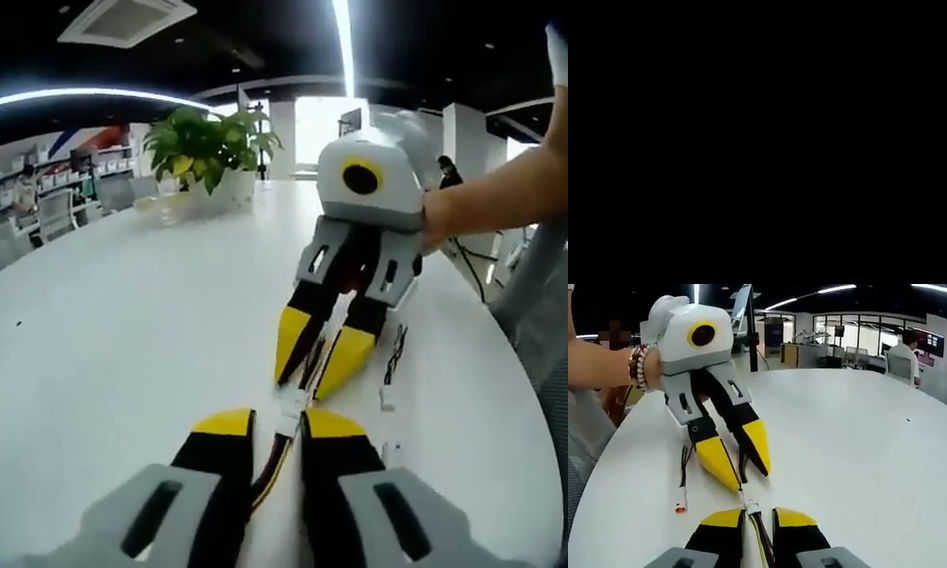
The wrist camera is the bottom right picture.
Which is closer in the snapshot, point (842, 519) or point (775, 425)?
point (842, 519)

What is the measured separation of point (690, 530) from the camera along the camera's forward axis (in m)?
0.114

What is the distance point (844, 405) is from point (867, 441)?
143 millimetres

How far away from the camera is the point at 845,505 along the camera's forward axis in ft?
0.429

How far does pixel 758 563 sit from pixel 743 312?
25.32 inches

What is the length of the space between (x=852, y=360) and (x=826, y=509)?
19.479 ft

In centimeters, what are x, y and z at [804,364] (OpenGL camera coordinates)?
(146.3, 194.4, -496.9)

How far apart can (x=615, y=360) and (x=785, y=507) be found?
11.10 inches

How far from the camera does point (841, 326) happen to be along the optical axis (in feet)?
12.638

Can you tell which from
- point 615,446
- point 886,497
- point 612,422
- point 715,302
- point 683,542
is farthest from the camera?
point 715,302

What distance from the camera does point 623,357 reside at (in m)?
0.171

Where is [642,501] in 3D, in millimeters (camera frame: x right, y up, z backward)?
(-117, -76, -134)

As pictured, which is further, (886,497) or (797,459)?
(797,459)

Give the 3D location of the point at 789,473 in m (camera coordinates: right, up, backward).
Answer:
(0.033, -0.050, -0.173)

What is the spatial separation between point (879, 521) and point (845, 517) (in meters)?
0.036

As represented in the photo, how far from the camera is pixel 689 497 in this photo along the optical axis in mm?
145

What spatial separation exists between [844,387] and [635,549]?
0.577m

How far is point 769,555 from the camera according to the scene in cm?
9.4

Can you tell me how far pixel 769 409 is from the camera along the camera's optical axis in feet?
1.053

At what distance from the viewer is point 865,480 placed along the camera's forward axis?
15.3 cm

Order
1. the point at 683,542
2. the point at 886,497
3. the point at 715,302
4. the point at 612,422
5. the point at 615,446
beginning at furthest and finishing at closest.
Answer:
1. the point at 715,302
2. the point at 612,422
3. the point at 615,446
4. the point at 886,497
5. the point at 683,542

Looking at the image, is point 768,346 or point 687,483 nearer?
point 687,483

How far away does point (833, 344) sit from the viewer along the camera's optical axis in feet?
16.004
